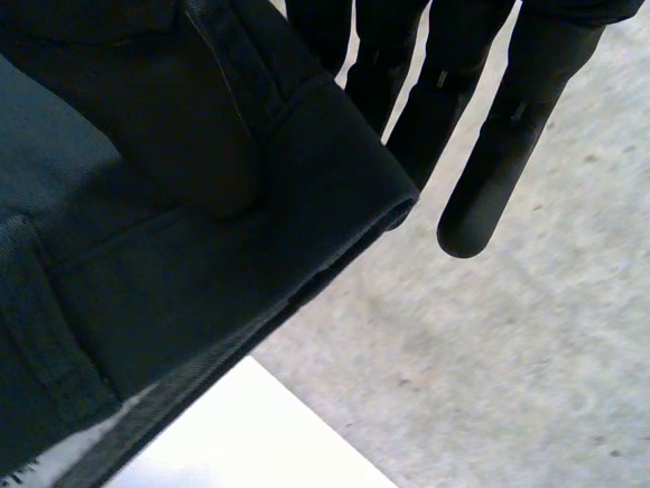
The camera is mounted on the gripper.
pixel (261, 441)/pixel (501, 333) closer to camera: pixel (261, 441)
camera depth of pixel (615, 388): 50 cm
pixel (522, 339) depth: 51 cm
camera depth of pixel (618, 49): 48 cm
